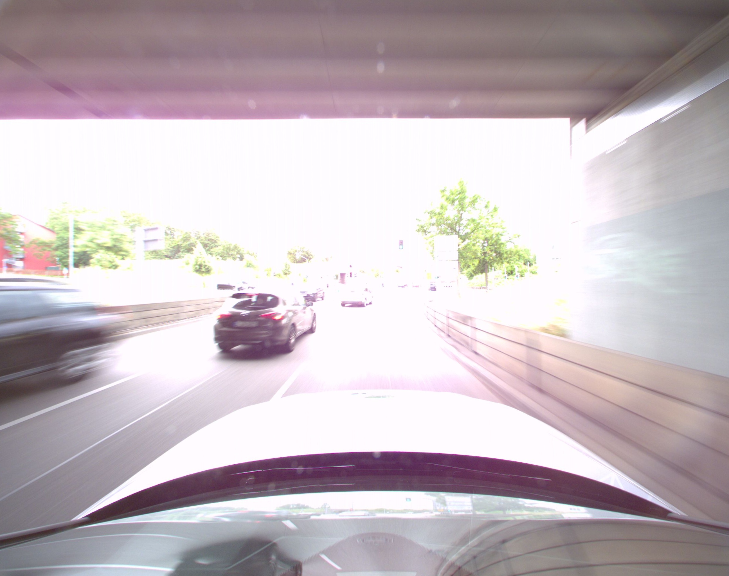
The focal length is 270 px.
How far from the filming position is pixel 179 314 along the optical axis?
429 inches

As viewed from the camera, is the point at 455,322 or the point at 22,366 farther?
the point at 455,322

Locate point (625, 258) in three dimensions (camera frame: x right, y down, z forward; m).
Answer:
(4.60, -0.49, 4.89)

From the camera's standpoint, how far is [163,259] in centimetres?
7215

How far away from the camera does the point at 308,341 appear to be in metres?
7.84

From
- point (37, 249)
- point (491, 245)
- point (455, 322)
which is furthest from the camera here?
point (37, 249)

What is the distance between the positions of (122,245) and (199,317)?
11.4 m

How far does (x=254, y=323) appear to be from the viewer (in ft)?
19.2

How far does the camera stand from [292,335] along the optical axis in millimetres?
6744

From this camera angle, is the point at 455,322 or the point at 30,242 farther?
the point at 30,242

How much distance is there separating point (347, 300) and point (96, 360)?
14855 mm

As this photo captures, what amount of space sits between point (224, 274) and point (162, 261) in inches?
546

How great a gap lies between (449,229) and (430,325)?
18.9 meters

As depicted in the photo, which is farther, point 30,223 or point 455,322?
point 30,223

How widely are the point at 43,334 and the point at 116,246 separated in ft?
61.0

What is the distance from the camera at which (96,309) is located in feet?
15.8

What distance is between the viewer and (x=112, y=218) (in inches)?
700

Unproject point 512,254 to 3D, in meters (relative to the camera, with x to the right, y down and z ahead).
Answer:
(18.04, -4.01, 34.56)

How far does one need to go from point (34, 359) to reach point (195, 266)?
5401cm

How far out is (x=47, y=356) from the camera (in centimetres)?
401

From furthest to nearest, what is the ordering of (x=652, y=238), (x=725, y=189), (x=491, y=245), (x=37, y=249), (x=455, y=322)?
(x=37, y=249)
(x=491, y=245)
(x=455, y=322)
(x=652, y=238)
(x=725, y=189)

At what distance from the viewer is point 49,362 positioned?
409 centimetres

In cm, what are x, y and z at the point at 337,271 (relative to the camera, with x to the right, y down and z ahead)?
(-863, -389, 7343)
